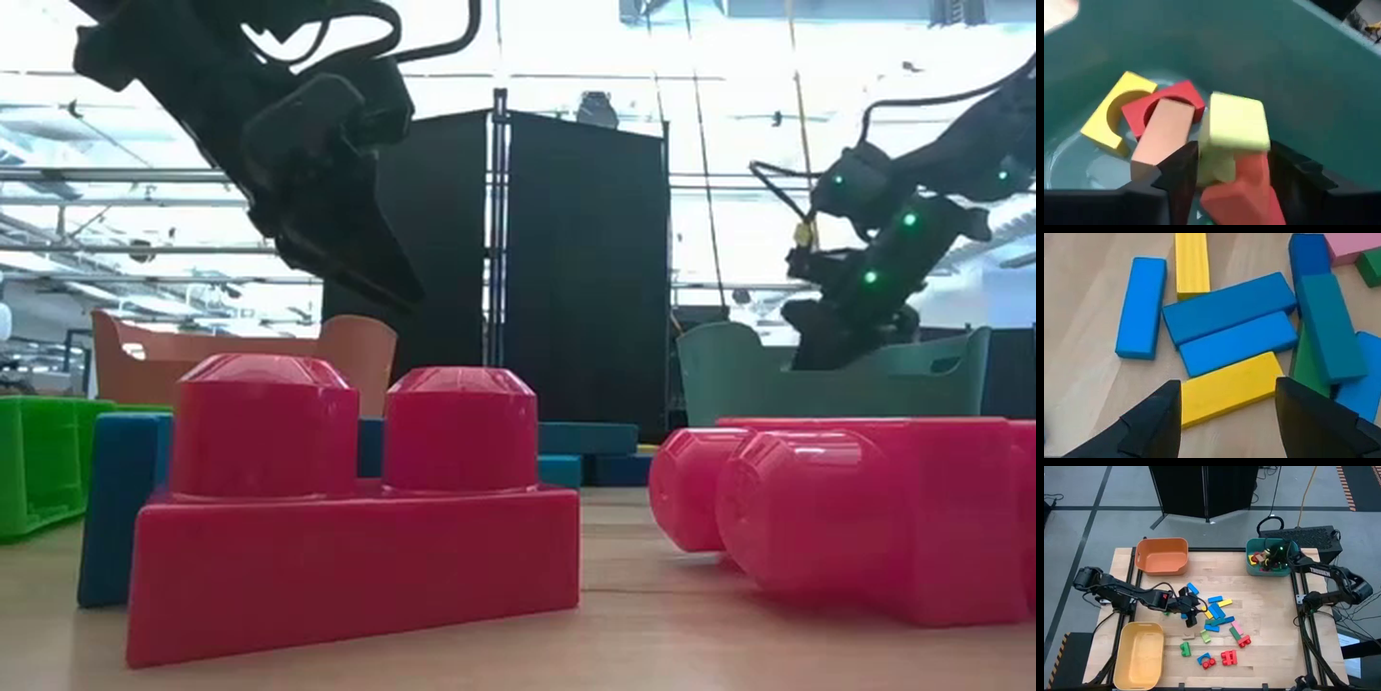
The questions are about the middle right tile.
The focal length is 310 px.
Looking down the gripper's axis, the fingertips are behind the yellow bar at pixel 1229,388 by 71mm.
